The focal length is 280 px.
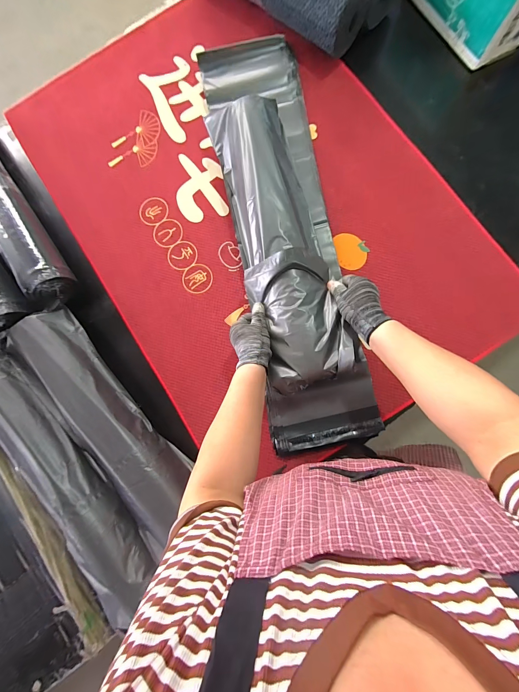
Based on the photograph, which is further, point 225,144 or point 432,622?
point 225,144

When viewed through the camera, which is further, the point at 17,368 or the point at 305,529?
the point at 17,368

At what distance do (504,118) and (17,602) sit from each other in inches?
57.72

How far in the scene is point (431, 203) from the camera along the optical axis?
1.919 ft

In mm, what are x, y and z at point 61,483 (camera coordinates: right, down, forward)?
(-369, 256, 513)

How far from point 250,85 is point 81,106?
1.386 ft

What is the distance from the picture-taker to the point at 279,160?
0.546m

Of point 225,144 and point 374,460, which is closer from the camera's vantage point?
point 374,460

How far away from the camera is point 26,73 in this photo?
139.2cm

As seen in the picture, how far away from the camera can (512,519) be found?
0.239m

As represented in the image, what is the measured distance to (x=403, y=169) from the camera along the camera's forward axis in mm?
601

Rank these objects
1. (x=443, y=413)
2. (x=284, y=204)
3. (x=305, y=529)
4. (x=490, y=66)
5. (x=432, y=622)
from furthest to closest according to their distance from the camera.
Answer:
(x=490, y=66), (x=284, y=204), (x=443, y=413), (x=305, y=529), (x=432, y=622)

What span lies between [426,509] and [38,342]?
27.12 inches

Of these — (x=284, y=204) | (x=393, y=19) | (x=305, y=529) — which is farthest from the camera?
(x=393, y=19)

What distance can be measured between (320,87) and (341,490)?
85.1 cm

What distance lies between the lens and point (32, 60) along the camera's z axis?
1.396 m

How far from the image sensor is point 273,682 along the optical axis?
16.8 centimetres

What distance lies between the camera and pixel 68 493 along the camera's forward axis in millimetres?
510

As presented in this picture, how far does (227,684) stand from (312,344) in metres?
0.399

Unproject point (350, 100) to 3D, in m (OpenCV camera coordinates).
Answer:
(0.212, -0.571, 0.641)

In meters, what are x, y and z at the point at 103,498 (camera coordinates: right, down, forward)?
(-0.301, 0.293, 0.530)

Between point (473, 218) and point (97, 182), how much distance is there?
0.852 metres

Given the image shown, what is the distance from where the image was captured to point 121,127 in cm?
67.0
